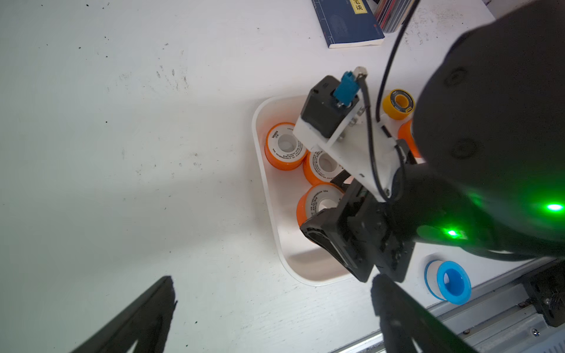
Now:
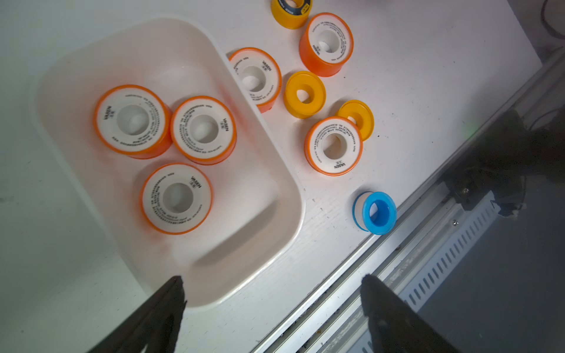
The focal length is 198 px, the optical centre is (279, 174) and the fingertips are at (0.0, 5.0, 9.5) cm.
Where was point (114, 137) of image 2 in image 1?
[274, 149]
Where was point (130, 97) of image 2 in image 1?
[289, 130]
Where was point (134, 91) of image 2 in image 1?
[292, 127]
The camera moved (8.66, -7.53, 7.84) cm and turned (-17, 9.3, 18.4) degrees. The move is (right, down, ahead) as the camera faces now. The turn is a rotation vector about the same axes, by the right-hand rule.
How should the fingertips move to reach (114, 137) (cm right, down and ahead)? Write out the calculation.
Match in image 1: (274, 149)
Lens distortion: small
Corrected for the turn = (274, 149) rotated by (17, -9.3, -18.4) degrees = (221, 94)
Parallax in x = 221 − 114 = 107 px
Pixels from centre = 221 − 279 = -58 px
Depth = (focal length × move right − pixels from centre × move ahead) ÷ parallax = (198 × 8.66 − (-58) × 7.84) ÷ 107 = (1714.68 − (-454.72)) ÷ 107 = 2169.4 ÷ 107 = 20.3 cm
Right of the camera ≈ -17.0 cm
Down from the camera ≈ -3.5 cm
From the fingertips = (right, down, depth) − fingertips = (-17.0, -3.5, 20.3) − (0.0, 5.0, 9.5) = (-17.0, -8.5, 10.8) cm
Between the fingers? no
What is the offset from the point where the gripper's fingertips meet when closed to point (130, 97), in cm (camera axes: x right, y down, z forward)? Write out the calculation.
Match in image 1: (289, 130)
Lens distortion: small
Corrected for the turn = (289, 130) rotated by (17, -9.3, -18.4) degrees = (230, 66)
Parallax in x = 230 − 130 = 100 px
Pixels from centre = 230 − 279 = -49 px
Depth = (focal length × move right − pixels from centre × move ahead) ÷ parallax = (198 × 8.66 − (-49) × 7.84) ÷ 100 = (1714.68 − (-384.16)) ÷ 100 = 2098.84 ÷ 100 = 21.0 cm
Right of the camera ≈ -15.9 cm
Down from the camera ≈ -7.6 cm
From the fingertips = (right, down, depth) − fingertips = (-15.9, -7.6, 21.0) − (0.0, 5.0, 9.5) = (-15.9, -12.6, 11.5) cm
Between the fingers? no
